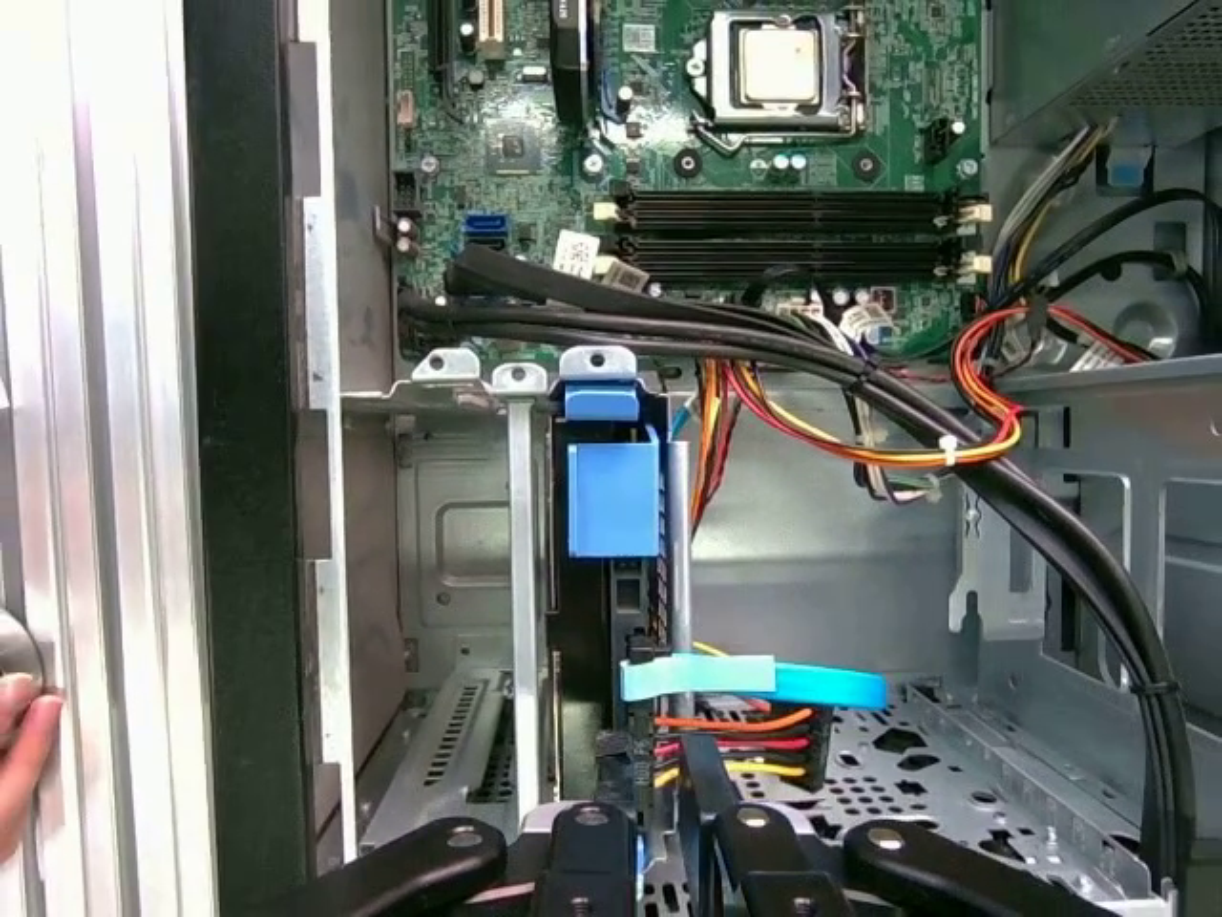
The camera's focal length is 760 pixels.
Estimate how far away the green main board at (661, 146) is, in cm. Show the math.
Real size ~ 24.5 cm
Edges: (394, 146), (980, 146)
Size in pixels = 980 - 394 = 586 px
Depth = focal length * real size / size in pixels = 760 * 24.5 / 586 = 31.8 cm
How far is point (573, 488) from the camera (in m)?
0.172
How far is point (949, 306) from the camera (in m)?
0.319
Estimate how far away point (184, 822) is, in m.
0.327
